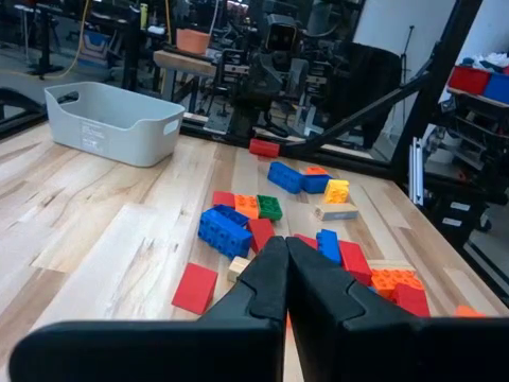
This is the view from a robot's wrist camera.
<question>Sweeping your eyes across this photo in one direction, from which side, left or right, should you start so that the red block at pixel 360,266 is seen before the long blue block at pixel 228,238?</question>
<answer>right</answer>
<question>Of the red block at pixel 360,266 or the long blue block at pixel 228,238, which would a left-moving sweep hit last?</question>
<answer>the long blue block</answer>
